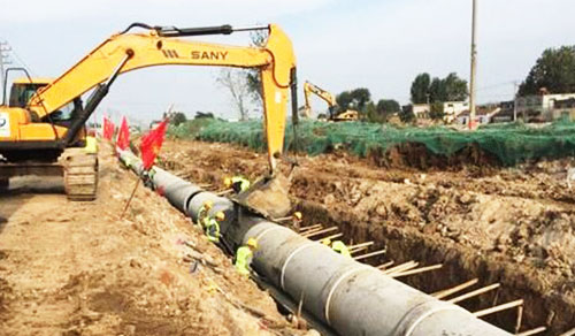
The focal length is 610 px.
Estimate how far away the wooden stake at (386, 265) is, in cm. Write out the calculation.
Edges: (377, 268), (394, 262)
Physical size ≈ 30.8 cm
Size in the image = √((394 - 377)² + (268 - 262)²) = 18 px
Distance = focal length × physical size / size in the image = 610 × 30.8 / 18 = 1043.8 cm
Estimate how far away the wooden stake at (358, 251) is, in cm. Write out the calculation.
Edges: (350, 252), (368, 248)
Physical size ≈ 35.8 cm
Size in the image = √((368 - 350)² + (252 - 248)²) = 18 px
Distance = focal length × physical size / size in the image = 610 × 35.8 / 18 = 1213.2 cm
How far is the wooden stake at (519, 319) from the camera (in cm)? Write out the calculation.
Edges: (520, 305), (517, 333)
Physical size ≈ 38.1 cm
Size in the image = √((520 - 517)² + (333 - 305)²) = 28 px
Distance = focal length × physical size / size in the image = 610 × 38.1 / 28 = 830.0 cm
